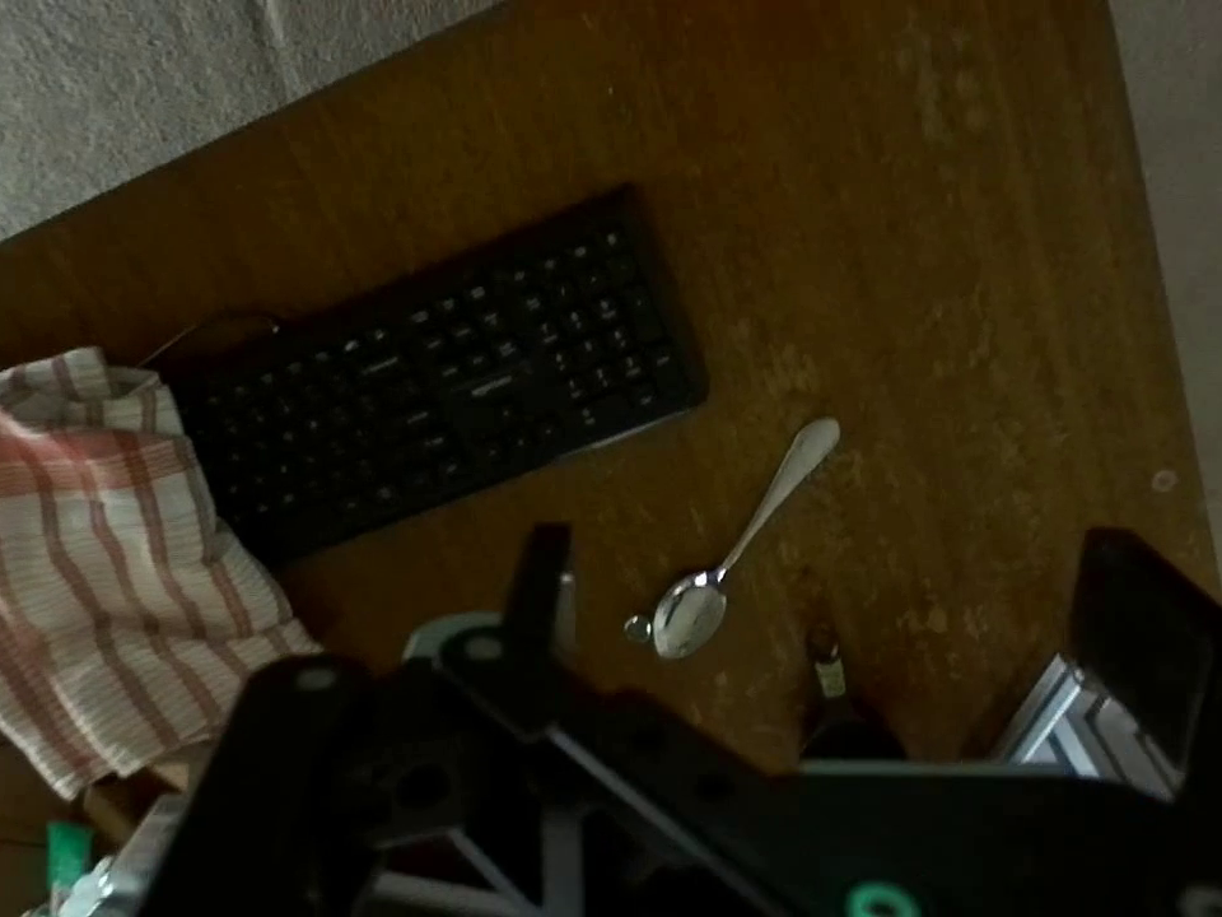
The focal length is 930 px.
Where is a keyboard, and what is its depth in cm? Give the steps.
Position in the image: (514, 354)
Opposite edges: (397, 281), (480, 488)
Size in the image = sqrt((480 - 397)^2 + (488 - 281)^2) = 223 px
Physical size ≈ 13.7 cm
Distance = focal length * physical size / size in the image = 930 * 13.7 / 223 = 57.1 cm
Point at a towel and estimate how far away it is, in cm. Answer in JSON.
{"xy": [107, 615], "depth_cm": 58.1}
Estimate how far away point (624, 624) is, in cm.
65.0
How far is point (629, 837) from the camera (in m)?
0.09
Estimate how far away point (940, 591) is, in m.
0.63
